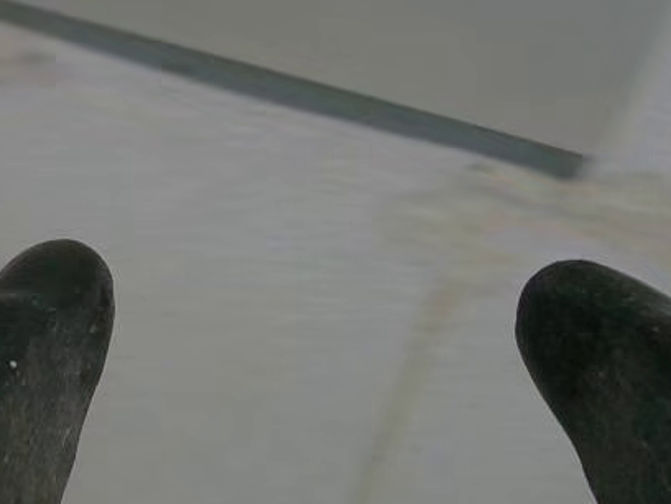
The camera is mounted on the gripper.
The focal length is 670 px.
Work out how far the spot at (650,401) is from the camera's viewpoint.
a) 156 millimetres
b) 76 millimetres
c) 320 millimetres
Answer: b
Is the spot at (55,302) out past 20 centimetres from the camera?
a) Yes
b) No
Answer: b
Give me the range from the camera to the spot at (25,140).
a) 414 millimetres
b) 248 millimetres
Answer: b
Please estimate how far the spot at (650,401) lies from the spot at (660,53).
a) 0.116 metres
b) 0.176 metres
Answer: b
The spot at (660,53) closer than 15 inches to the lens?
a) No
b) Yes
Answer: b
